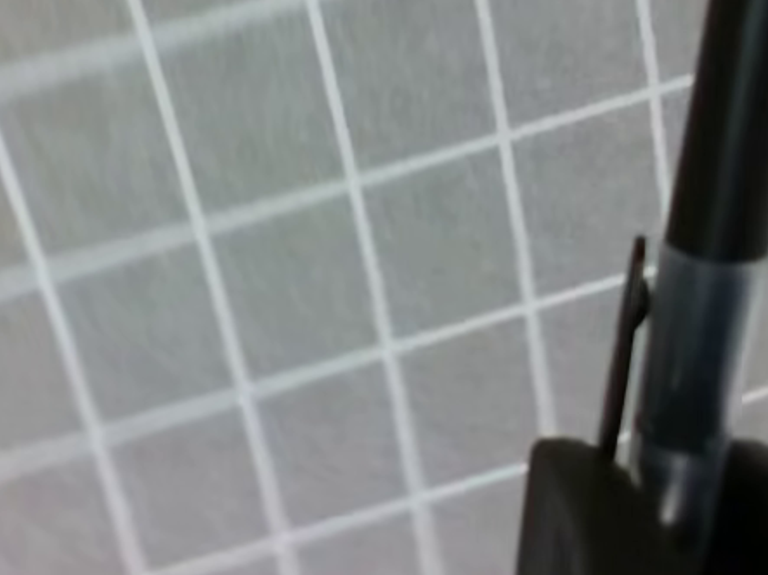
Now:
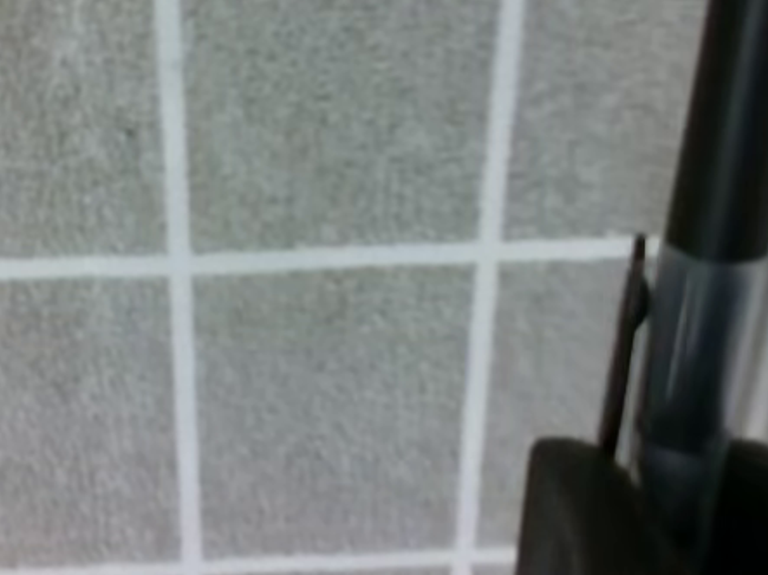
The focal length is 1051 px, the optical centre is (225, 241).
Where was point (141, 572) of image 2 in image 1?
[173, 241]
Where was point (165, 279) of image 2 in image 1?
[139, 48]
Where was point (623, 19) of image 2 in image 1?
out of view
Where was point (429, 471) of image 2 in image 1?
[318, 133]
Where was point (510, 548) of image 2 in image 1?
[380, 171]
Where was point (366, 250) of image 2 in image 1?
[243, 3]
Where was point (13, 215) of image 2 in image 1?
[49, 29]
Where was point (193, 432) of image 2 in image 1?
[179, 140]
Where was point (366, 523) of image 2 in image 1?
[293, 177]
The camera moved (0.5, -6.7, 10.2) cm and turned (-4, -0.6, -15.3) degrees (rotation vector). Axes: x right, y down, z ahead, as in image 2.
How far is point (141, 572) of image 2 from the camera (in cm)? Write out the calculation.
In image 1: (173, 241)
Lens distortion: small
Without the rotation = (173, 241) rotated by (4, 0.6, 15.3) degrees = (195, 156)
Shift in y = 156 - 572 = -416 px
Pixels from centre = 156 - 241 = -85 px
Depth = (focal length × move down - pixels from centre × move ahead) / shift = (1051 × (-6.7) - (-85) × 10.2) / (-416) = (-7041.7 - (-867)) / (-416) = -6174.7 / (-416) = 14.8 cm
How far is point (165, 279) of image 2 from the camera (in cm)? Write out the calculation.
In image 1: (139, 48)
Lens distortion: small
Without the rotation = (139, 48) rotated by (4, 0.6, 15.3) degrees = (213, -43)
Shift in y = -43 - 279 = -322 px
Pixels from centre = -43 - 241 = -284 px
Depth = (focal length × move down - pixels from centre × move ahead) / shift = (1051 × (-6.7) - (-284) × 10.2) / (-322) = (-7041.7 - (-2896.8)) / (-322) = -4144.9 / (-322) = 12.9 cm
